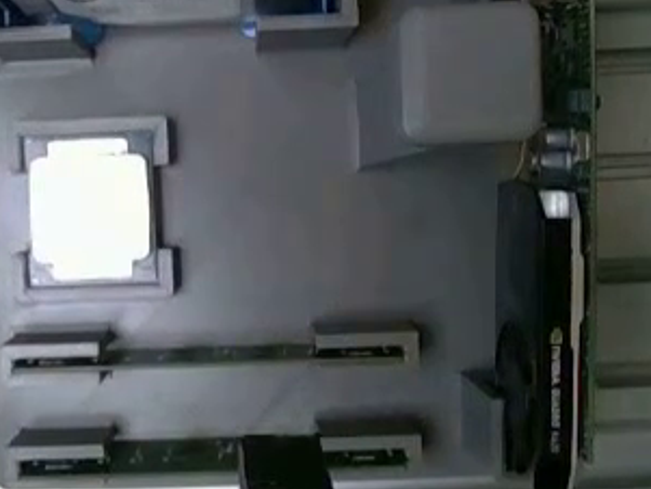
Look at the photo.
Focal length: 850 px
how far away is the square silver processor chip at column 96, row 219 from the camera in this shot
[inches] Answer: Roughly 11.5 in from the viewpoint.
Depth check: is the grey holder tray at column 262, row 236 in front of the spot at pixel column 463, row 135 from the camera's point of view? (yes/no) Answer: no
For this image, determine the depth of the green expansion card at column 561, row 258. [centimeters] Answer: About 24.8 cm.
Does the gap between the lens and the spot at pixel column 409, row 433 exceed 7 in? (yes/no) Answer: yes
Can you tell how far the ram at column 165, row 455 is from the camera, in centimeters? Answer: That's 31.2 cm.
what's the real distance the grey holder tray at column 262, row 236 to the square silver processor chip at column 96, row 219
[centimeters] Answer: Just about 6.1 cm.
